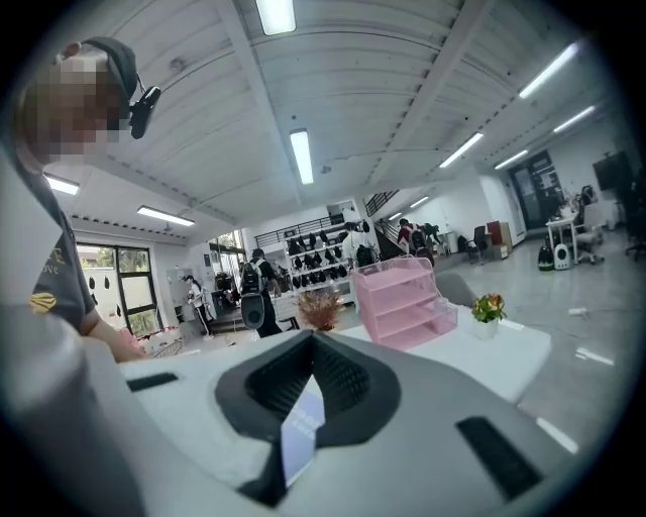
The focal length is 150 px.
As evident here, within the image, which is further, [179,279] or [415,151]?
[179,279]

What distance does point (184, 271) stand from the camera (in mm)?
3281

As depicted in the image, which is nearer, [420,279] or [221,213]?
[420,279]

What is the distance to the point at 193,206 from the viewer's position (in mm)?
2310

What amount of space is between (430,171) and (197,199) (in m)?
5.758

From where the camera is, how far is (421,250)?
2552 millimetres

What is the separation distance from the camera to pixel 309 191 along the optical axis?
11.523ft

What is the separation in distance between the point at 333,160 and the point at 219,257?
534.3 centimetres

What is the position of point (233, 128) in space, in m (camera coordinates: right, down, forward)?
(-0.959, -1.497, 1.317)

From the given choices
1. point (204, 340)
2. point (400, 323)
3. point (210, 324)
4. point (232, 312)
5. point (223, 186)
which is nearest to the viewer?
point (400, 323)

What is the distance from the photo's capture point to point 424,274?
0.421 meters

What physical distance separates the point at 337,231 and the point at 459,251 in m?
4.407

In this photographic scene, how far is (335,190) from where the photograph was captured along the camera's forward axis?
3779 millimetres

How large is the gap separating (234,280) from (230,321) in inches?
100.37

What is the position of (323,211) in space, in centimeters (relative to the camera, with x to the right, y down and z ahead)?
(27.5, -193.2, 614.9)

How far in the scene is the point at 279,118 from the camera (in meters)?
1.391

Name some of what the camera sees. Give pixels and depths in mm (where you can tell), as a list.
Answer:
- notebook [301, 429]
- organizer [404, 298]: 420 mm

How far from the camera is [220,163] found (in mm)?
1771
